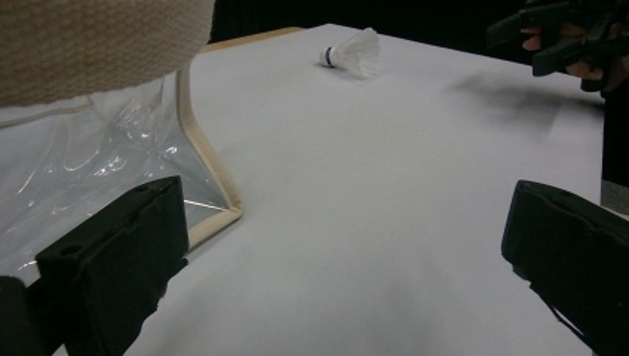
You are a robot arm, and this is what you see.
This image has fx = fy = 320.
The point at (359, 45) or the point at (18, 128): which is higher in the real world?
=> The point at (359, 45).
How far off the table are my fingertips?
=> 7.4 centimeters.
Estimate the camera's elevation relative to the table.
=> 14.8 centimeters.
